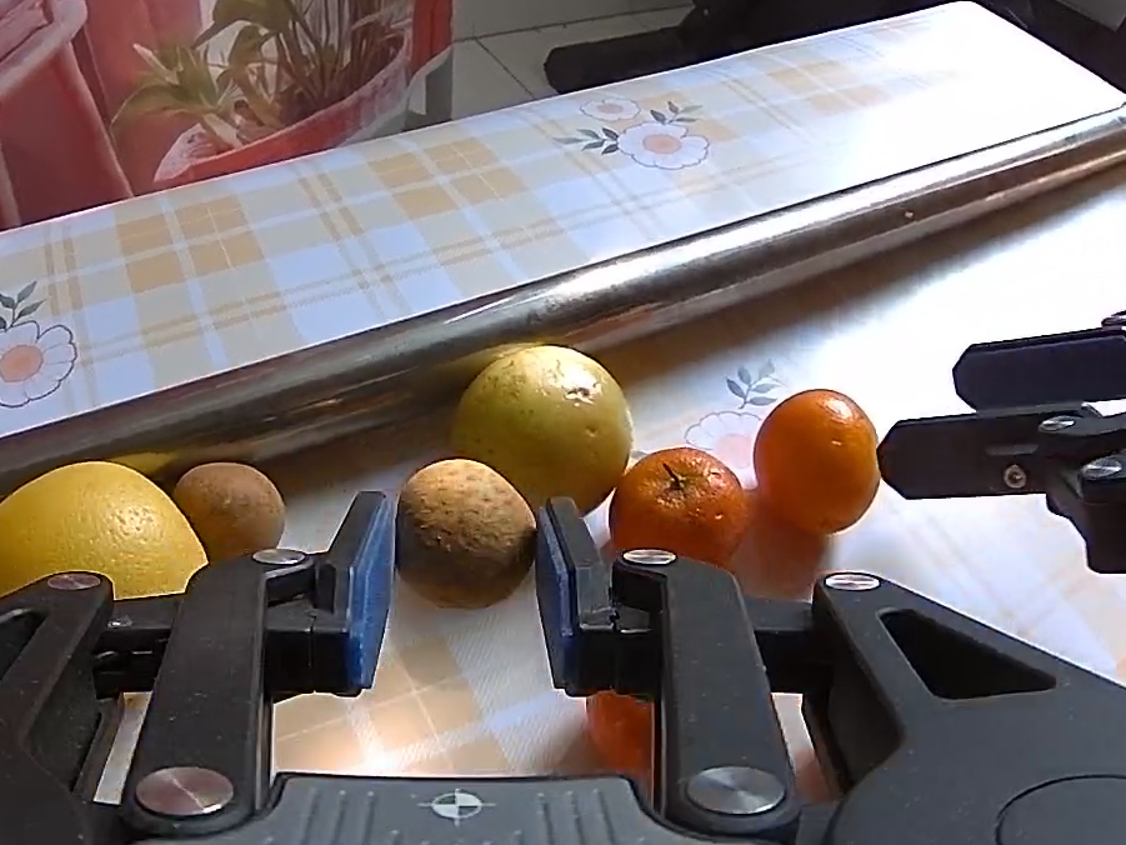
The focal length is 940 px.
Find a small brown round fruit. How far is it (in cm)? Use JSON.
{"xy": [466, 530], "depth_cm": 14.8}
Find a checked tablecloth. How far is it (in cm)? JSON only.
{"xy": [349, 226], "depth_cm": 34.4}
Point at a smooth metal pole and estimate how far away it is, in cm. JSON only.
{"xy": [602, 288], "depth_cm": 27.5}
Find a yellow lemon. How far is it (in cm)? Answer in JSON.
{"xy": [81, 549], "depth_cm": 18.1}
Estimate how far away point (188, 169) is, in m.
0.752
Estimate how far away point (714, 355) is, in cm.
29.3
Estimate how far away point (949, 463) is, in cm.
18.0
